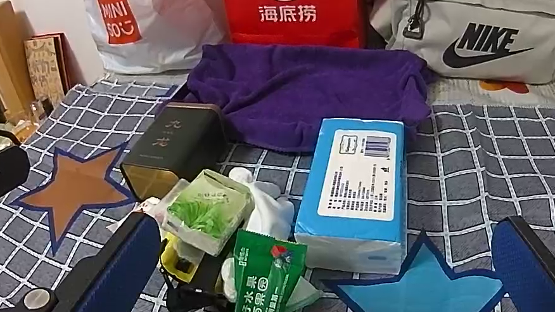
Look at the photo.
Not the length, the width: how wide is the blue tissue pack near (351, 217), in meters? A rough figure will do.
About 0.09 m.
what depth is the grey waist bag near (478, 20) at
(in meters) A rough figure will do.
Approximately 0.55 m.
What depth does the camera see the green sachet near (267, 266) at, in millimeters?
Close to 279 mm.
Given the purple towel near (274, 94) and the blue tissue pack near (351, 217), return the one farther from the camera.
The purple towel sits farther back.
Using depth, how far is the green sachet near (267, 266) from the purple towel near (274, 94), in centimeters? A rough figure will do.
Straight line: 33 cm.
